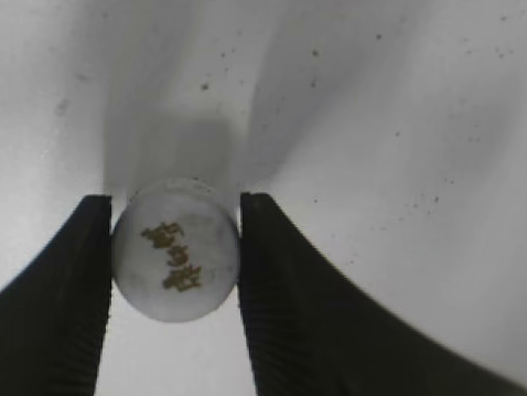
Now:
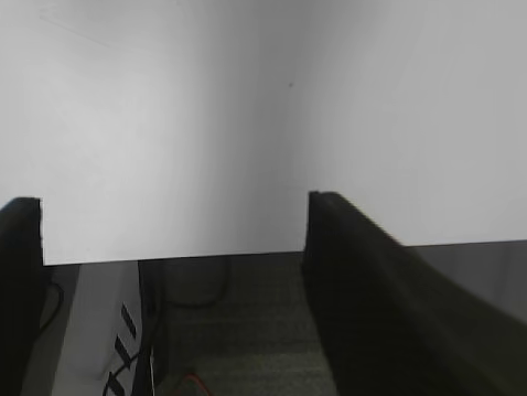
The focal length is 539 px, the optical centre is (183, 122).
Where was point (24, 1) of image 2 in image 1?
[338, 240]
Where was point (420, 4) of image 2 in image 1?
out of view
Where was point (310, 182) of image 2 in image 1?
out of view
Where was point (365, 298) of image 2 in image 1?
on the gripper
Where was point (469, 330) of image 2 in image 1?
on the gripper
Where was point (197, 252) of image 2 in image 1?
out of view
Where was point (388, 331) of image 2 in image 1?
on the gripper
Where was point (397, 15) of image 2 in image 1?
out of view
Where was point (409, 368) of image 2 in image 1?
on the gripper
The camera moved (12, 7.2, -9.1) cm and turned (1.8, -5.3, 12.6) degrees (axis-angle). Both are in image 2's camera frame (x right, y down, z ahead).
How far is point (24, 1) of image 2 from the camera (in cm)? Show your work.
In image 1: (338, 240)
Lens distortion: small
Corrected for the turn = (338, 240) rotated by (-1.8, 5.3, -12.6) degrees = (420, 218)
Shift in x = 420 - 24 = 396 px
Pixels from centre = 420 - 183 = 237 px
Depth = (focal length * move right - pixels from centre * move ahead) / shift = (539 * 12 - 237 * (-9.1)) / 396 = (6468 - (-2156.7)) / 396 = 8624.7 / 396 = 21.8 cm
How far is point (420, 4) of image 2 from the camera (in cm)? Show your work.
In image 1: out of view, so can't triangulate
Depth by eye ~ 22.2 cm
